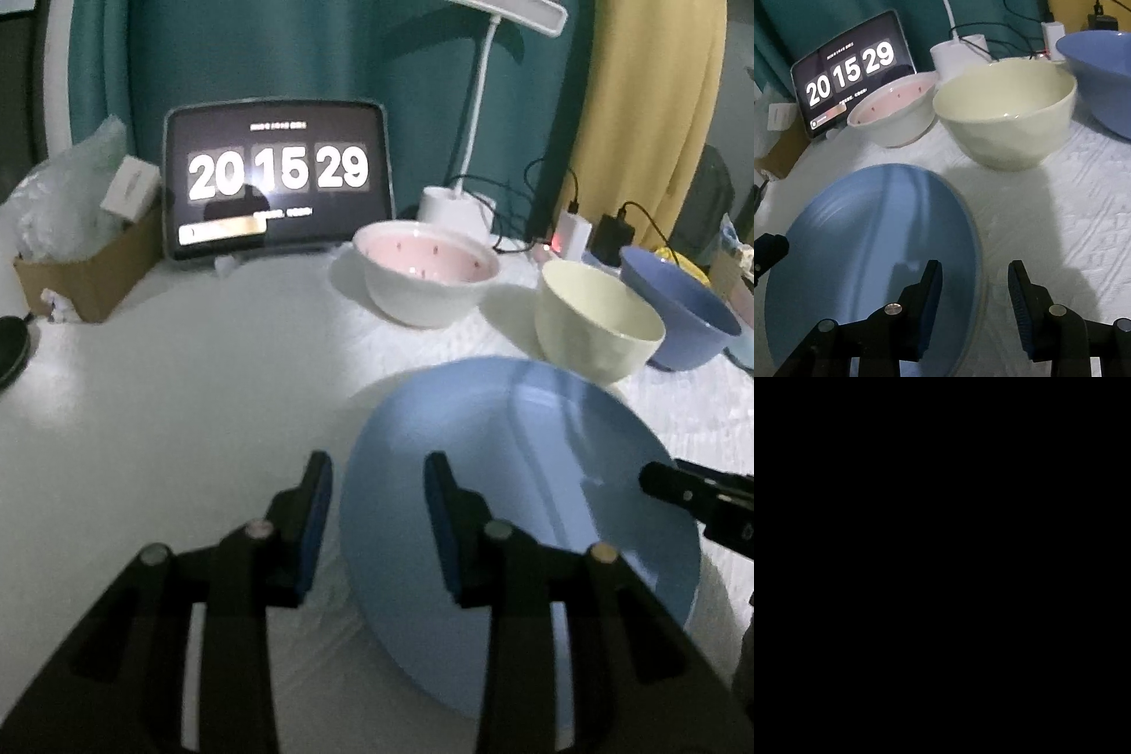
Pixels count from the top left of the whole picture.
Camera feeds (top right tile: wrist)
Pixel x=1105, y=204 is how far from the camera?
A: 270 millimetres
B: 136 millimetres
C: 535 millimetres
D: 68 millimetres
B
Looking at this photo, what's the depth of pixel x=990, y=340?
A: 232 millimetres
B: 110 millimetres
B
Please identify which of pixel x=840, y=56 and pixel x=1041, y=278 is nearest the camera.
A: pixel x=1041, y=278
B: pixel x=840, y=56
A
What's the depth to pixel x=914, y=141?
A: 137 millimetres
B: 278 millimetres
B
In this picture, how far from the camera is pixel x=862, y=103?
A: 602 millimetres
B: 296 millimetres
B
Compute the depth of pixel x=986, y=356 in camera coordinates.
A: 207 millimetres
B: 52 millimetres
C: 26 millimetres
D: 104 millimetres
D
